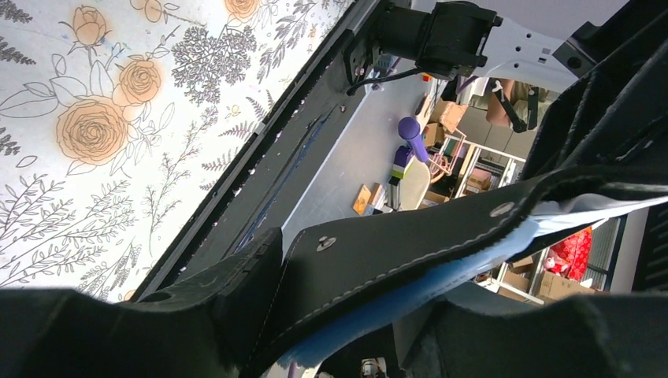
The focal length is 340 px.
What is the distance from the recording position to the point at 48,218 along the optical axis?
192 mm

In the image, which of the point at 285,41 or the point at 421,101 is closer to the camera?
the point at 285,41

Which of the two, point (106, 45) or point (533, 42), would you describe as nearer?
point (106, 45)

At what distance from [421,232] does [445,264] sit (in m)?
0.015

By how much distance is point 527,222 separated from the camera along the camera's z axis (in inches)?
2.81

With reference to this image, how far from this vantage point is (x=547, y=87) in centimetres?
39.6

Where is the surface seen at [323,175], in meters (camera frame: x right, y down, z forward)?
(-0.018, -0.026, 0.503)

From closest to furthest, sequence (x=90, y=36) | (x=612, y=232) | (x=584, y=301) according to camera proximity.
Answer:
(x=584, y=301) → (x=90, y=36) → (x=612, y=232)

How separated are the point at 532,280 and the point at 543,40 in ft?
12.976

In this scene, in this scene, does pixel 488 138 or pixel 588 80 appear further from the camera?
pixel 488 138

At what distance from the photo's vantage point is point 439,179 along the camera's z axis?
420.5 centimetres

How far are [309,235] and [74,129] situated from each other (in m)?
0.155

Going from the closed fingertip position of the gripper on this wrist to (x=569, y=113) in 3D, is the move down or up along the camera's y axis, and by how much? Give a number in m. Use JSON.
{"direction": "up", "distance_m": 0.054}

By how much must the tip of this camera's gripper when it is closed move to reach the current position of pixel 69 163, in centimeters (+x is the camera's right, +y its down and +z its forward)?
(-15.0, -3.5, 4.2)

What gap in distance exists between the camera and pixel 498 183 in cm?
417.6

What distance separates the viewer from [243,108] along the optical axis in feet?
0.994

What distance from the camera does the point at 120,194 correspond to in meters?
0.227

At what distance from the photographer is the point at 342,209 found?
2.102ft

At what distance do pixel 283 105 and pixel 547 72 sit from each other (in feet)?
1.003

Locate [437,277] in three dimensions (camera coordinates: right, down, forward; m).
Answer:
(0.023, 0.019, 0.076)

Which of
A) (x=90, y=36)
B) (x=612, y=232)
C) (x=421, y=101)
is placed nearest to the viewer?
(x=90, y=36)

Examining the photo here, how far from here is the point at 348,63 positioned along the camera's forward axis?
0.431 metres

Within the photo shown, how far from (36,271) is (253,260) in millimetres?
181

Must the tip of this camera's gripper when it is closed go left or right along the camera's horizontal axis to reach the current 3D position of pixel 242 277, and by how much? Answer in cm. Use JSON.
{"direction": "left", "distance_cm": 2.2}

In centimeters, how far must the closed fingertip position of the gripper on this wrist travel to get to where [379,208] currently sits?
72.6

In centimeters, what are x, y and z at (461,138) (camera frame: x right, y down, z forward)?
(163.4, -69.8, 439.7)
